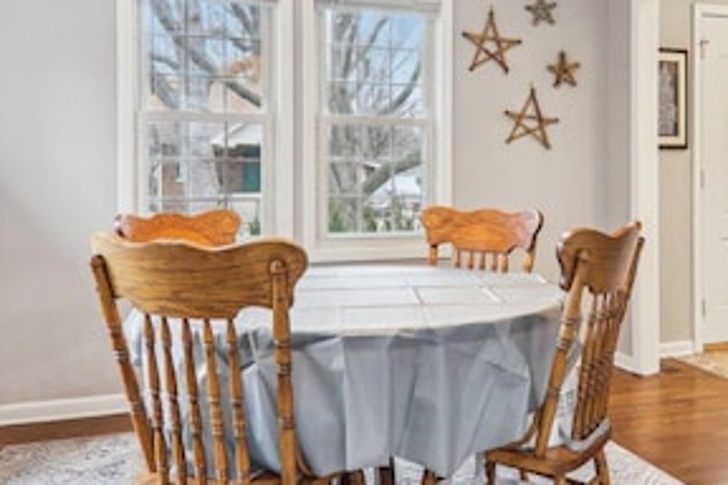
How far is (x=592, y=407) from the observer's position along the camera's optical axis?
2181 millimetres

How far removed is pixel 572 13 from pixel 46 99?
282 cm

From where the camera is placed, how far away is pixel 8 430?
13.2 ft

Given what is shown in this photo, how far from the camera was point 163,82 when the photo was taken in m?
4.25

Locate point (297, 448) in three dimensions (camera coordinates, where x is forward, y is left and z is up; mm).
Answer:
(1955, 141, -459)

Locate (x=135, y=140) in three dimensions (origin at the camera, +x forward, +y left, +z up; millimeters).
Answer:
(4159, 1065, 494)

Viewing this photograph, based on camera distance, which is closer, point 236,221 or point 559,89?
point 236,221

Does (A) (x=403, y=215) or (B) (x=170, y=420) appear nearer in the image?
(B) (x=170, y=420)

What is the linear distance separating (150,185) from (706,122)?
3.33 meters

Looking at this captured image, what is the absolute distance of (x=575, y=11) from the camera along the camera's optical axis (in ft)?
15.6

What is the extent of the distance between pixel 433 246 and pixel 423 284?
0.87 meters

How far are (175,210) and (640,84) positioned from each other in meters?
2.60

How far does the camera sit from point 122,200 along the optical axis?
413 cm

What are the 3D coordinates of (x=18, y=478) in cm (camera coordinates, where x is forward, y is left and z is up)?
(339, 126, -87)

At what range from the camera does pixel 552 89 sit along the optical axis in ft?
15.5

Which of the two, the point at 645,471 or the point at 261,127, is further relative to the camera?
the point at 261,127

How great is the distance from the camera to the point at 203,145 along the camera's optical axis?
14.1 feet

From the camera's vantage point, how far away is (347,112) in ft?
14.7

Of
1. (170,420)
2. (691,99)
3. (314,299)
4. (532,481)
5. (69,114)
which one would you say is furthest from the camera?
(691,99)

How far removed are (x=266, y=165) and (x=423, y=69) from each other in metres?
1.01

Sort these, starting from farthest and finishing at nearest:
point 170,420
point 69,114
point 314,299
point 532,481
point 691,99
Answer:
point 691,99
point 69,114
point 532,481
point 314,299
point 170,420

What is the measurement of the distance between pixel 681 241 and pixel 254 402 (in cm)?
383

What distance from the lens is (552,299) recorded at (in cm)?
230
